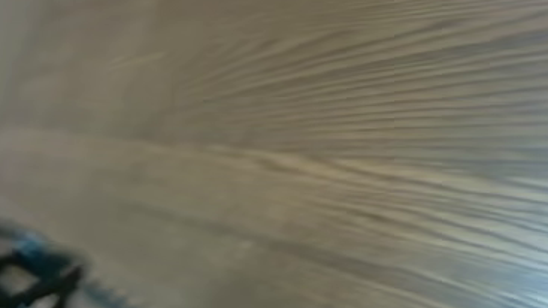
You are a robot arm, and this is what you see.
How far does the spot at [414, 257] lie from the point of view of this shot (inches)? 12.4
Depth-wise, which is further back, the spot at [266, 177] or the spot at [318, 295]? spot at [266, 177]
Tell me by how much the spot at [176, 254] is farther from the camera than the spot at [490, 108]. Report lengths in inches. 5.9
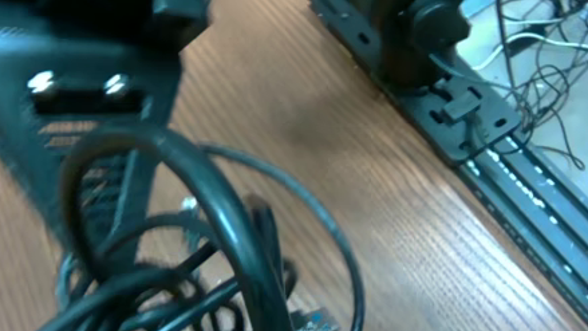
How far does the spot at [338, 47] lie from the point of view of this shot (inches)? 18.2
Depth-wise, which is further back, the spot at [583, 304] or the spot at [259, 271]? spot at [583, 304]
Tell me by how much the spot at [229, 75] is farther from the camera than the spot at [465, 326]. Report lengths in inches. 5.8
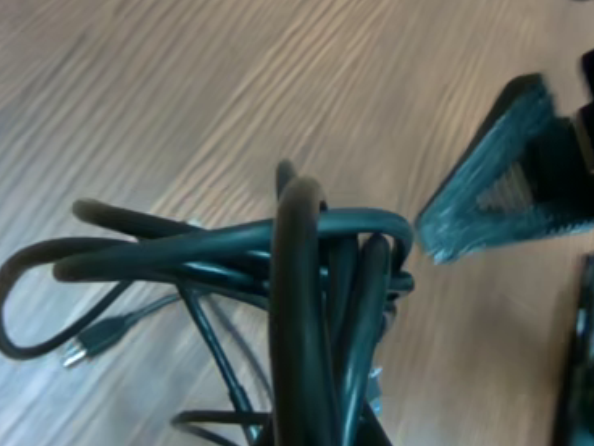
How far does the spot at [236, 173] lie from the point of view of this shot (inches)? 16.1
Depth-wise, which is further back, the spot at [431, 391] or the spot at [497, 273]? spot at [497, 273]
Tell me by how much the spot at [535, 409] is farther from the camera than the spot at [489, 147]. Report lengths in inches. 9.4
